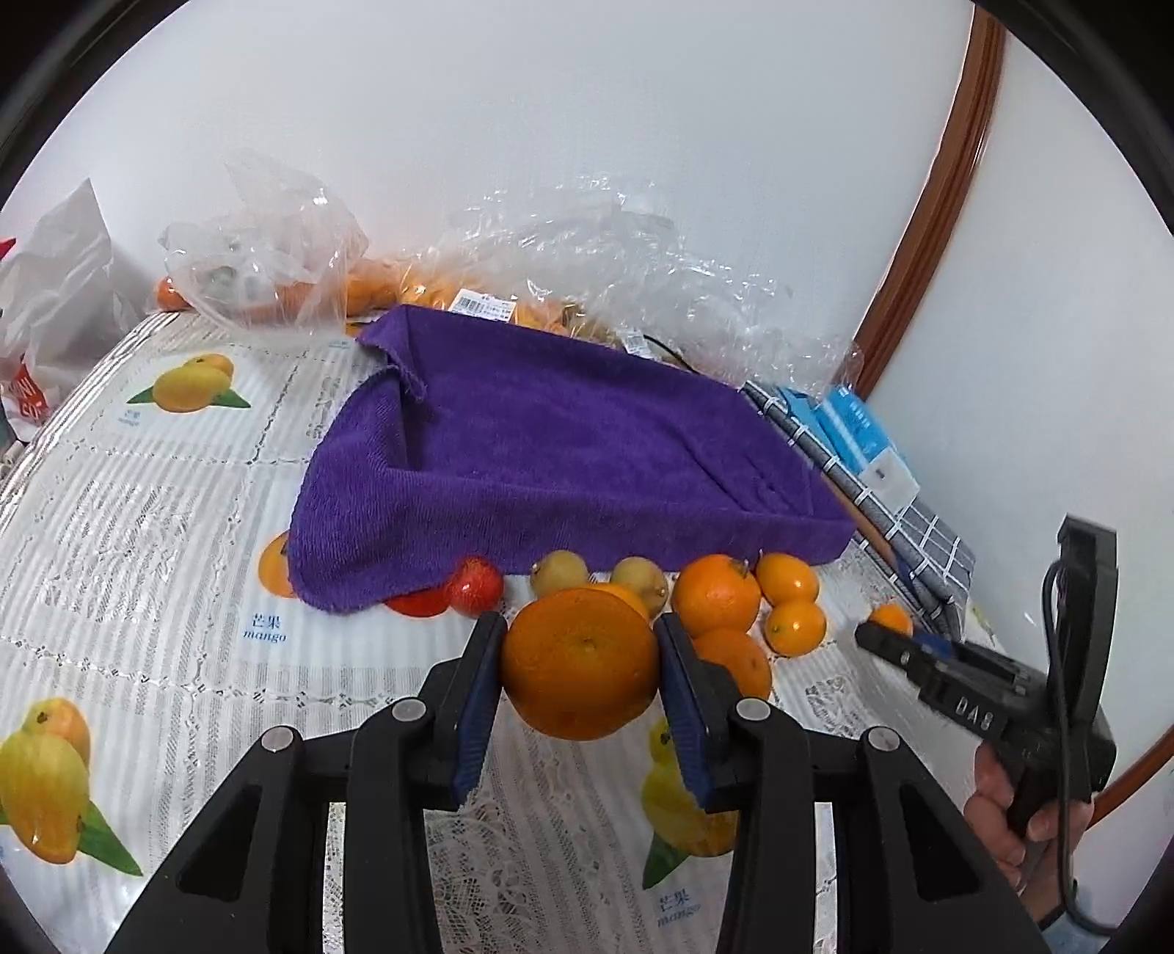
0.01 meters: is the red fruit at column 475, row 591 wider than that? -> yes
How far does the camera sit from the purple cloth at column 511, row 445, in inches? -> That's 10.4 inches.
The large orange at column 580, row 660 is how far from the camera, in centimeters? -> About 9.5 centimeters.
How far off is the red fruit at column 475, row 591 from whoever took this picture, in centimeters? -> The red fruit at column 475, row 591 sits about 16.2 centimeters away.
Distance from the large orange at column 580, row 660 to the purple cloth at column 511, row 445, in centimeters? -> 18.6 centimeters or so.
